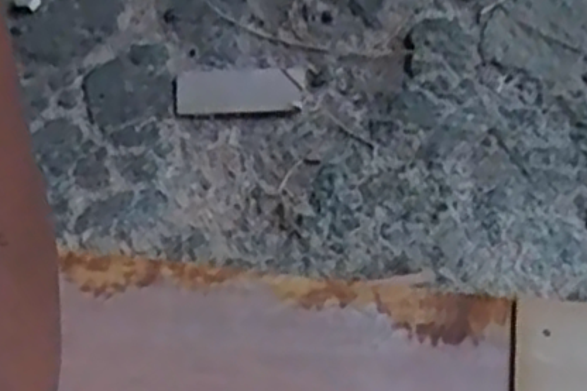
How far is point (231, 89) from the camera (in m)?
0.563
